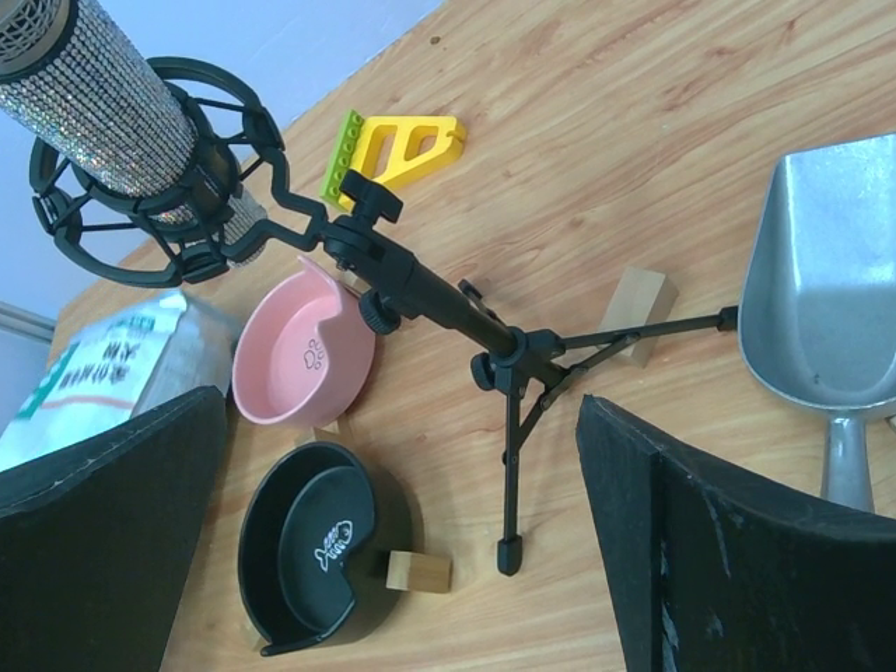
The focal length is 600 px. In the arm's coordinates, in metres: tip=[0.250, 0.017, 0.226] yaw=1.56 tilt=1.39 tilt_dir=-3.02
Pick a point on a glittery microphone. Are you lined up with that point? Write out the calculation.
Glittery microphone: pixel (38, 52)
Where the gripper would land if it went straight down: (668, 524)
Gap right in the picture ≈ -0.048 m
Gap up in the picture ≈ 0.077 m
Picture right, in the arm's axes = (cos(yaw), sin(yaw)) = (cos(1.56), sin(1.56)) = (0.011, 1.000)
Picture up, in the arm's axes = (-sin(yaw), cos(yaw)) = (-1.000, 0.011)
Move = gap right × picture right + gap up × picture up = -0.048 × (0.011, 1.000) + 0.077 × (-1.000, 0.011) = (-0.078, -0.047) m
New position = tip + move = (0.250, 0.017) + (-0.078, -0.047) = (0.172, -0.030) m
Length of the move = √((-0.078)² + (-0.047)²) = 0.091 m
Lined up (within 0.02 m)? 0.091 ≥ 0.02, so no
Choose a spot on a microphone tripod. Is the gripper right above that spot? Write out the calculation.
Microphone tripod: pixel (409, 293)
Where the gripper would land if it went straight down: (668, 524)
Gap right in the picture ≈ -0.048 m
Gap up in the picture ≈ 0.079 m
Picture right, in the arm's axes = (cos(yaw), sin(yaw)) = (cos(1.56), sin(1.56)) = (0.011, 1.000)
Picture up, in the arm's axes = (-sin(yaw), cos(yaw)) = (-1.000, 0.011)
Move = gap right × picture right + gap up × picture up = -0.048 × (0.011, 1.000) + 0.079 × (-1.000, 0.011) = (-0.080, -0.047) m
New position = tip + move = (0.250, 0.017) + (-0.080, -0.047) = (0.170, -0.030) m
Length of the move = √((-0.080)² + (-0.047)²) = 0.093 m
Lined up (within 0.02 m)? 0.093 ≥ 0.02, so no
